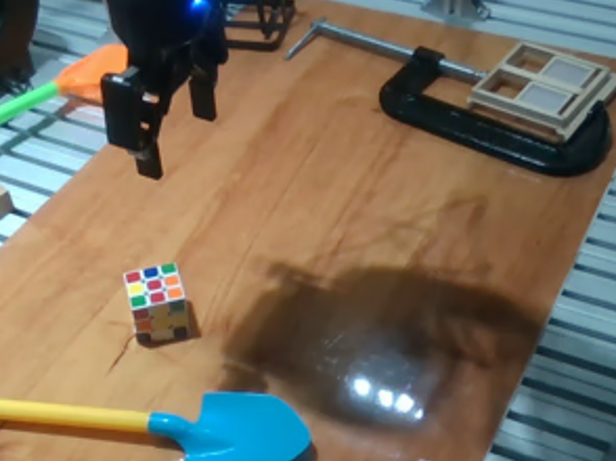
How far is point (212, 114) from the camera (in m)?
0.854
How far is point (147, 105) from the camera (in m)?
0.762
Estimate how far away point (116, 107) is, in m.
0.735
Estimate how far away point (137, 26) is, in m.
0.713
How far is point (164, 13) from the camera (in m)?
0.705
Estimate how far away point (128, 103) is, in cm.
72.6
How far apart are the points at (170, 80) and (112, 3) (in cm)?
7.2
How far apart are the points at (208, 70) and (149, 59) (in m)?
0.080
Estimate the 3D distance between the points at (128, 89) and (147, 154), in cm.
7.0
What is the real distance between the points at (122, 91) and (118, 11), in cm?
5.7
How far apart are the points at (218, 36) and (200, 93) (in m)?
0.054
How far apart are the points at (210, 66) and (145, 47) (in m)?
0.090
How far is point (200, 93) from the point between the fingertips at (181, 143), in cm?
4.9
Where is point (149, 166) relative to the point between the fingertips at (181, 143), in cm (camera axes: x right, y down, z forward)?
-1.9, 2.9, -4.7
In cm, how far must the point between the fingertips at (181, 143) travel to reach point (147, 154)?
6.3
